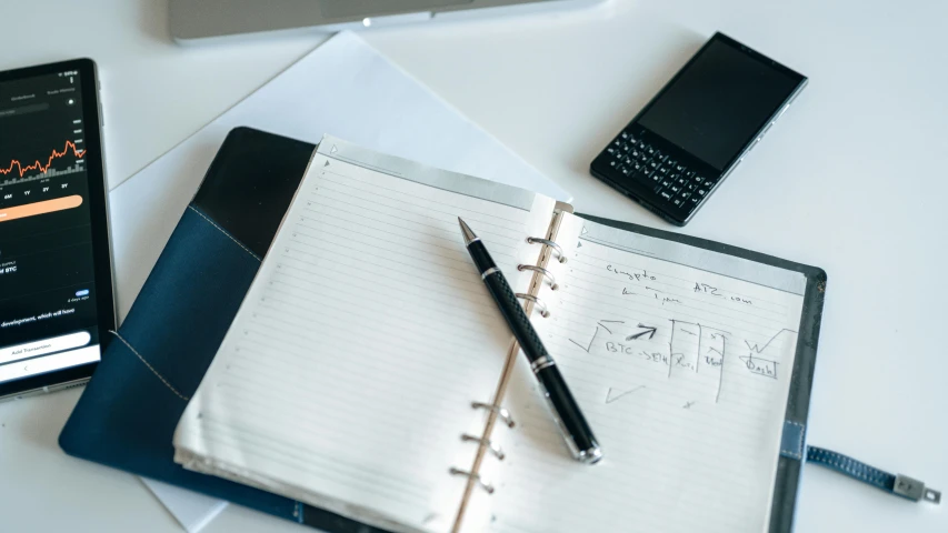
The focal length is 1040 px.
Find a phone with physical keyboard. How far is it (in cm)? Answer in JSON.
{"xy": [697, 128], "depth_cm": 59.4}
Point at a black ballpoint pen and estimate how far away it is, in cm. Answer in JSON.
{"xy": [536, 354], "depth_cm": 49.9}
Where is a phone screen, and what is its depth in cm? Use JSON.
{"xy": [719, 103], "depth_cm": 60.3}
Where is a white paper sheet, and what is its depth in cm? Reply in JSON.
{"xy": [308, 116], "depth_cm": 61.4}
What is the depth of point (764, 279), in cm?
53.7
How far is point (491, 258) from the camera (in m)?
0.523
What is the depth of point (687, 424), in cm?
49.9
